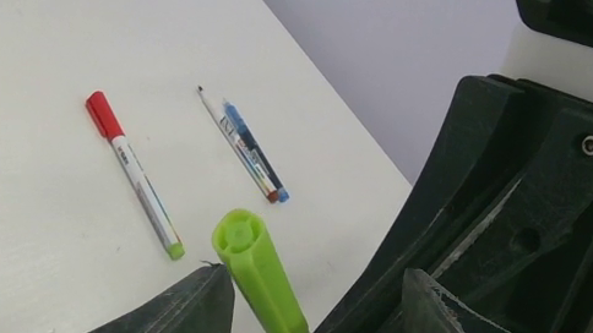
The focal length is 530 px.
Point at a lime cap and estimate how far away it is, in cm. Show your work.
Location: (243, 244)
Edges: (240, 291), (283, 269)
Apparent span = √((283 - 240)² + (291 - 269)²) = 48 px
Real span ≈ 1.1 cm
Depth = focal length · real span / apparent span = 530 · 1.1 / 48 = 12.1 cm
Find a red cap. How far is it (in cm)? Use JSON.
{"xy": [102, 115], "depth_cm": 37.9}
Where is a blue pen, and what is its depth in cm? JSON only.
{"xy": [228, 108], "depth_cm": 51.6}
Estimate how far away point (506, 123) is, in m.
0.180
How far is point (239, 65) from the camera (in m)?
0.595
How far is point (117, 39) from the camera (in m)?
0.460
